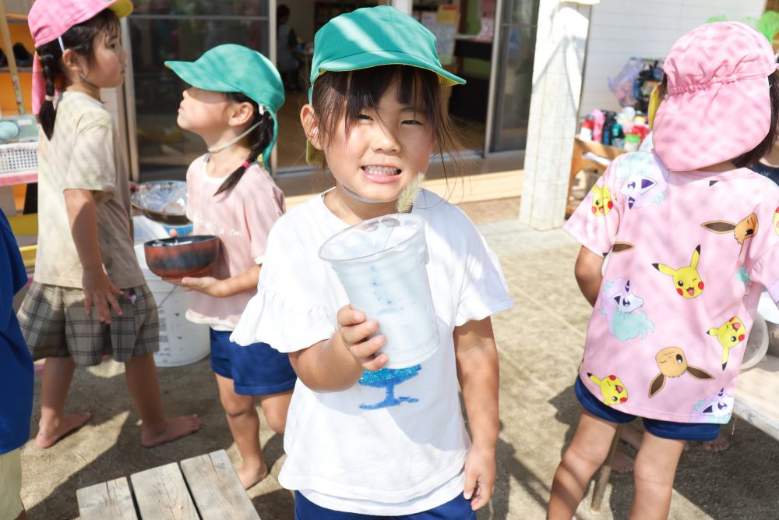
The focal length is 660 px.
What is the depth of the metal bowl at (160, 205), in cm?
339.5
